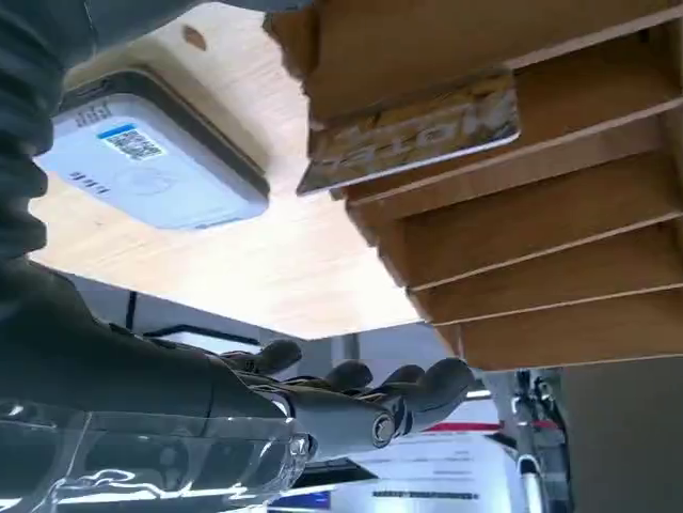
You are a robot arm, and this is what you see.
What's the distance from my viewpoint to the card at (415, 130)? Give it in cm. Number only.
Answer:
11.4
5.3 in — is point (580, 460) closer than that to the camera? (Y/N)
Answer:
N.
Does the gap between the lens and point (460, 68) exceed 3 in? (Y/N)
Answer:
Y.
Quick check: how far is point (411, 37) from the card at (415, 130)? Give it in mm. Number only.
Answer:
39
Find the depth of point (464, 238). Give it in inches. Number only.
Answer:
7.3
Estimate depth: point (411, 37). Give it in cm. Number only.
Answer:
13.4
